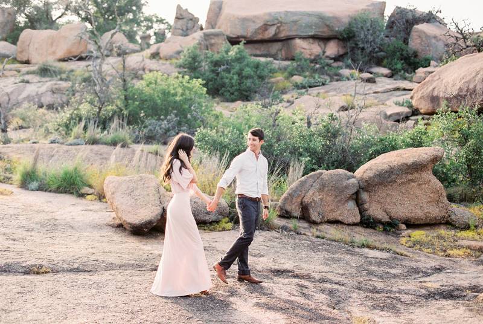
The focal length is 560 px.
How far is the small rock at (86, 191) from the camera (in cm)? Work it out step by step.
Edge pixels: (79, 190), (94, 193)
Real size ≈ 29.0 cm
Size in pixels = sqrt((94 - 79)^2 + (193 - 190)^2) = 15 px
Distance = focal length * real size / size in pixels = 560 * 29.0 / 15 = 1082.7 cm
